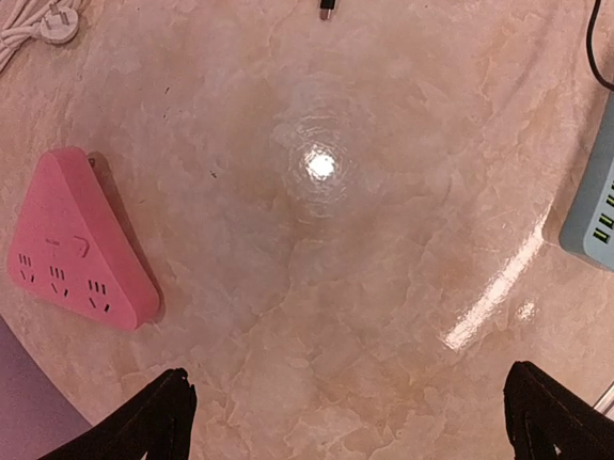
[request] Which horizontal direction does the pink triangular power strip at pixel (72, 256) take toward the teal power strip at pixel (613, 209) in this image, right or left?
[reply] Right
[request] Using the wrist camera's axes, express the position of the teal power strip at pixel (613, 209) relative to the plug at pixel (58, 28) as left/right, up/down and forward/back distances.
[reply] 39.4 cm right, 14.7 cm down, 3.7 cm back
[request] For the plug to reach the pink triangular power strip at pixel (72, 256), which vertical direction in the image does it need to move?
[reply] Down
